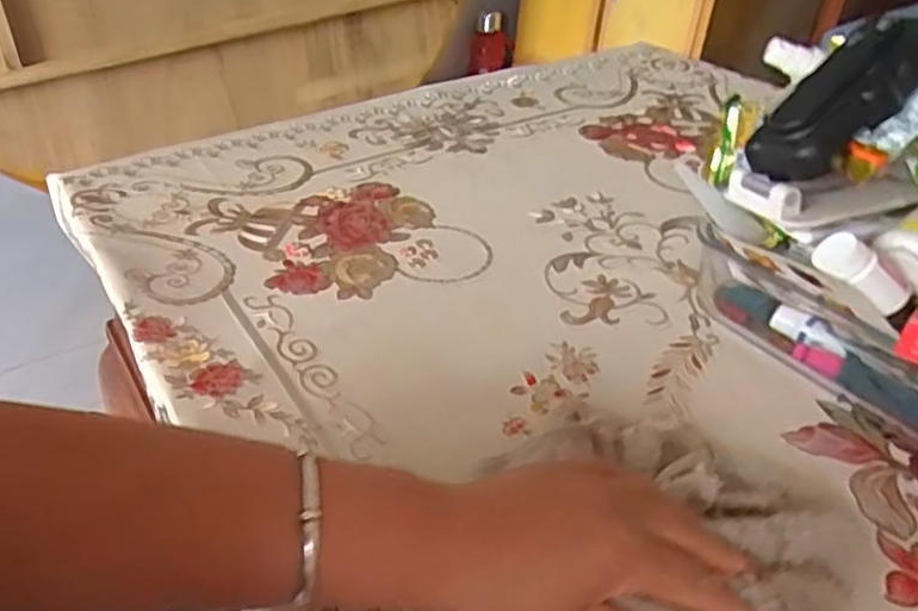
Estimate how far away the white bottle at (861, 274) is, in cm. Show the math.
Edge pixels: (820, 241), (909, 304)
Physical size ≈ 5.7 cm
Size in the image = √((909 - 820)² + (304 - 241)²) = 109 px
Focal length ≈ 750 px
Depth = focal length · physical size / size in the image = 750 · 5.7 / 109 = 39.2 cm
